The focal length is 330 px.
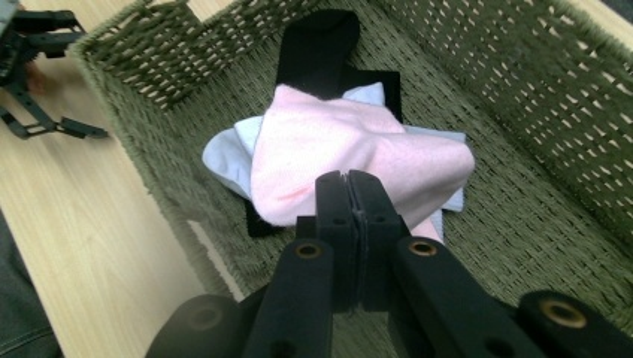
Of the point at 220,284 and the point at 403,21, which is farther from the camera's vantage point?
the point at 403,21

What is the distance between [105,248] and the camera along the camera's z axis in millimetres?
313

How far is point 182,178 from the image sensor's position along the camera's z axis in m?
0.249

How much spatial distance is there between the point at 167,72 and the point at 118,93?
5.8cm

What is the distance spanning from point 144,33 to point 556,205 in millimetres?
353

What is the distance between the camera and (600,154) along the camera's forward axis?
0.719ft

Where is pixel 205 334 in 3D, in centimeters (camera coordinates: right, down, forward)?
(-1.9, 2.6, 5.4)

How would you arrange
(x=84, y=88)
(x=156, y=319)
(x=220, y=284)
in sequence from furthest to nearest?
(x=84, y=88), (x=156, y=319), (x=220, y=284)

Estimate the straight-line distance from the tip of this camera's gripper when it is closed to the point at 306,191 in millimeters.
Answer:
27

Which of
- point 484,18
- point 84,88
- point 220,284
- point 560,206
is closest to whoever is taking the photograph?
point 220,284

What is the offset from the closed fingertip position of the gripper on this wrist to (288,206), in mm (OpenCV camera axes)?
(-20, 5, 25)

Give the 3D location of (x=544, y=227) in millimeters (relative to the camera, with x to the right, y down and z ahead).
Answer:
(184, 40, 260)

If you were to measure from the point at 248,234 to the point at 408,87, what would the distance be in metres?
0.198

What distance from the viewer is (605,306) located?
242 millimetres

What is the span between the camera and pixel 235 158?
11.39 inches

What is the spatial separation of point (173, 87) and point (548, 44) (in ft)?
0.985

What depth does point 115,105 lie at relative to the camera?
0.220 meters

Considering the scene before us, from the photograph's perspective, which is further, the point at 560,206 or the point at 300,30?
the point at 300,30

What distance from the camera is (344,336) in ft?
0.858

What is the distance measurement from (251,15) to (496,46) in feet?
0.675

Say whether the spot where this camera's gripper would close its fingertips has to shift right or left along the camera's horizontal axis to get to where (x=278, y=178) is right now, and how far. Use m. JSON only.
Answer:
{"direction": "left", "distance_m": 0.026}

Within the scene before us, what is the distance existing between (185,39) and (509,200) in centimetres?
30.3

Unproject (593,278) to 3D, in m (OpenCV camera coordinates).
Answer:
(0.213, 0.077, 0.248)

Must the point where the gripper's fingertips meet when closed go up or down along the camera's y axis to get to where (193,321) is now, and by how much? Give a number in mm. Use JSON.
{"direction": "down", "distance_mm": 19}

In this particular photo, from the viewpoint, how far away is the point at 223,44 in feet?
0.984

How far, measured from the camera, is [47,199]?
333 millimetres

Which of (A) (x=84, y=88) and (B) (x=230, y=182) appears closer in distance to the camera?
(B) (x=230, y=182)
